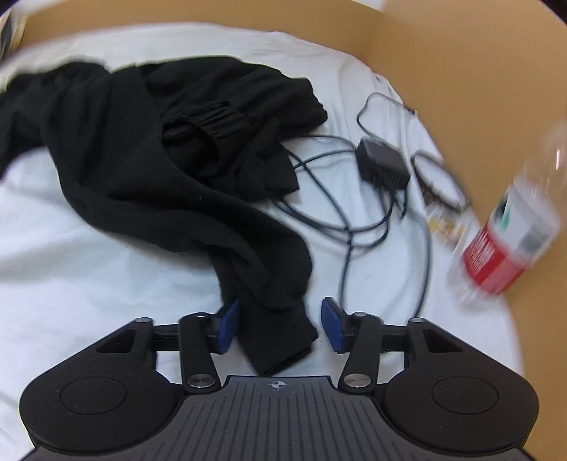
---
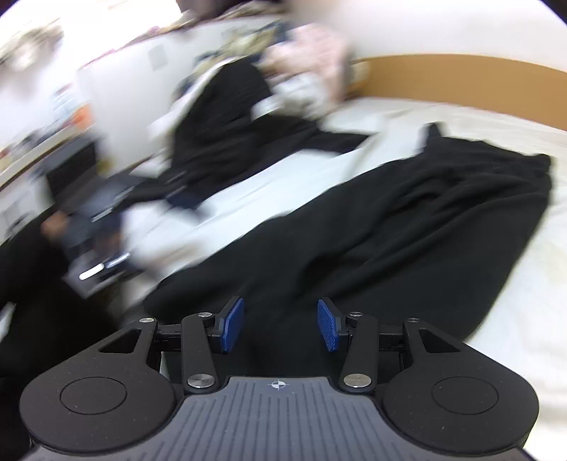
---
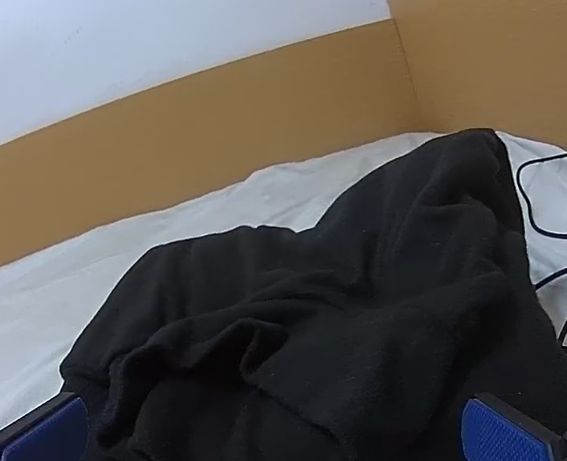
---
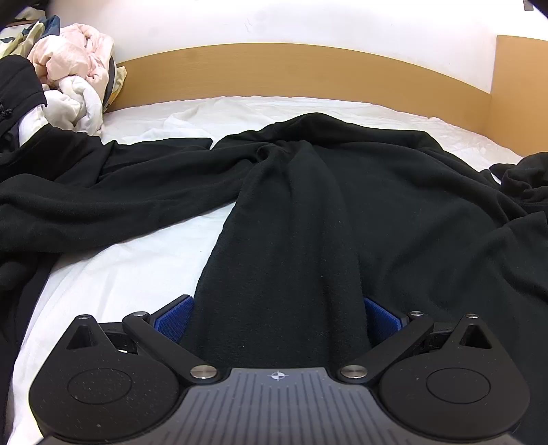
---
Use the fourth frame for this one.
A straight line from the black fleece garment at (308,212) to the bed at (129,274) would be 0.142 m long.
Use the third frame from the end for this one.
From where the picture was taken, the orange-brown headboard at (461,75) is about 0.699 m away.
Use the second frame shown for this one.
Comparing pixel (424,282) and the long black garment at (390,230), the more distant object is the long black garment at (390,230).
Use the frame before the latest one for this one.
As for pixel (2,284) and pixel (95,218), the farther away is pixel (95,218).
